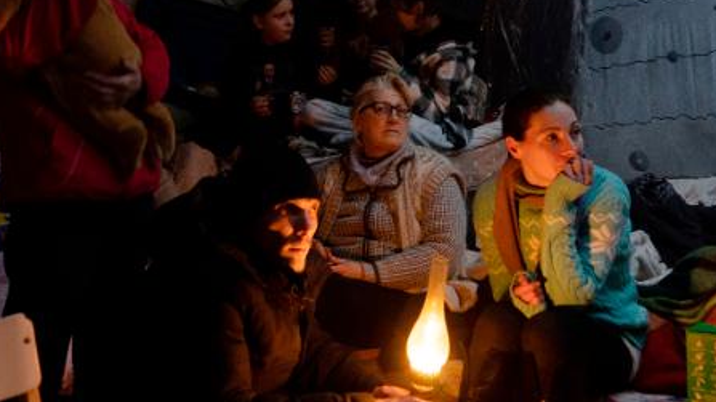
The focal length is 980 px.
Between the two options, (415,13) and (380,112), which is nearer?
(380,112)

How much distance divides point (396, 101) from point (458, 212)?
501 mm

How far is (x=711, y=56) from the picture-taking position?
492 centimetres

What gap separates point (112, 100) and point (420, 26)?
325cm

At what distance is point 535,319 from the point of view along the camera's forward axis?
10.1 feet

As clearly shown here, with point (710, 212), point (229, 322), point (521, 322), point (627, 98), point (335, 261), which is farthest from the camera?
point (627, 98)

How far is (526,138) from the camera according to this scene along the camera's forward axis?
3.21m

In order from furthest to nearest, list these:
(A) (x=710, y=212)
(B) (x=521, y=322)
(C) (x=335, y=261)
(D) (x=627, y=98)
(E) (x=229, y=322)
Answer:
(D) (x=627, y=98)
(A) (x=710, y=212)
(C) (x=335, y=261)
(B) (x=521, y=322)
(E) (x=229, y=322)

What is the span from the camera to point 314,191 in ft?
8.41

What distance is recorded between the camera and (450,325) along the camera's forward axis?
147 inches

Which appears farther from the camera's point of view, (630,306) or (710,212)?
(710,212)

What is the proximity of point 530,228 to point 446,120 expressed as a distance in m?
1.97

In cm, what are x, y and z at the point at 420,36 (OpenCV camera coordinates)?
(35, -93, 549)

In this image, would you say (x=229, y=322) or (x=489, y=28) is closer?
(x=229, y=322)

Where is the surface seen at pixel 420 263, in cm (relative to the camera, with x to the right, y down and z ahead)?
(24, 24, 376)

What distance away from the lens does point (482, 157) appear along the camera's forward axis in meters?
5.16

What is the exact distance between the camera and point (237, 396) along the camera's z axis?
2.43 meters

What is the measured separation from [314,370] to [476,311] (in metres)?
1.11

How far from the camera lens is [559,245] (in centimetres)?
309

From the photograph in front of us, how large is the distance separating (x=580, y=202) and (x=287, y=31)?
309 cm

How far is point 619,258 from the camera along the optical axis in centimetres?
315

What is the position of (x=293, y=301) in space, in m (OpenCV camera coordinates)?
(-0.17, 0.27, 2.65)

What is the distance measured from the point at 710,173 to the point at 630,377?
2119 millimetres
